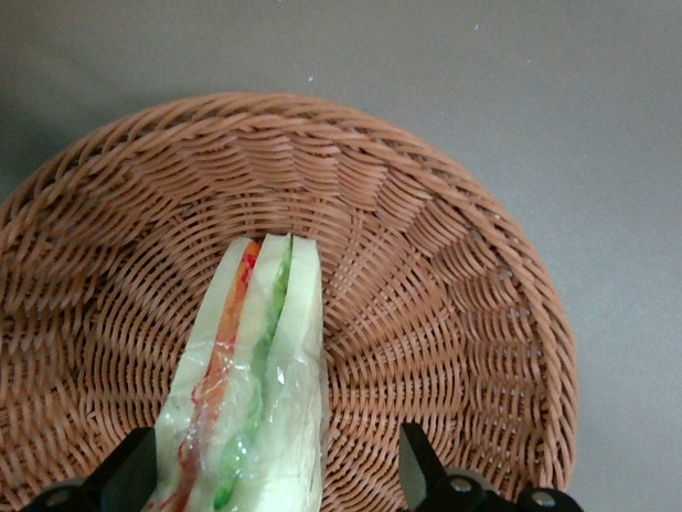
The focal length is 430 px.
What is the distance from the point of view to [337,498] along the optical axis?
0.243 metres

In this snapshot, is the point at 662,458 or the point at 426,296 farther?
the point at 662,458

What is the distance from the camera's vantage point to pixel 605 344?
0.814 ft

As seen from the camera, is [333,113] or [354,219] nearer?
[333,113]

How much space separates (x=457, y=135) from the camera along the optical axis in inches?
9.14

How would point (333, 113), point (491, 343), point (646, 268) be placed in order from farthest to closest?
point (646, 268) > point (491, 343) > point (333, 113)

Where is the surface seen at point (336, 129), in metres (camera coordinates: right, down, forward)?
(-0.002, -0.053, 0.179)

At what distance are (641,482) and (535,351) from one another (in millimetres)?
148

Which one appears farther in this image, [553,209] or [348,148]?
[553,209]

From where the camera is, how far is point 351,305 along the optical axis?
0.752ft

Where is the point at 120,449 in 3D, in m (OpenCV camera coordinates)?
(-0.064, 0.057, 0.123)

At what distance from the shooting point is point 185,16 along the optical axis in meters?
0.222

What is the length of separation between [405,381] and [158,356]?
0.136m

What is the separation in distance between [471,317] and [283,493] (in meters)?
0.130

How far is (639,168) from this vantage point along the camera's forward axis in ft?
0.775

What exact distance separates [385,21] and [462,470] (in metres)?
0.212

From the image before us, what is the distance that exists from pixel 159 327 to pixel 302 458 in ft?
0.393

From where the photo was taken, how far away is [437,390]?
0.236 m

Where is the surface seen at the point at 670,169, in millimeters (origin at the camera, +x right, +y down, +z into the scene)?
(182, -48, 237)

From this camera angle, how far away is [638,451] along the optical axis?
257 millimetres

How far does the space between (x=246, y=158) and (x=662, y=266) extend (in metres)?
0.237

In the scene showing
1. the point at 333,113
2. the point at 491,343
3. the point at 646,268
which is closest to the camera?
the point at 333,113

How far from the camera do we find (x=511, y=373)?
211 mm
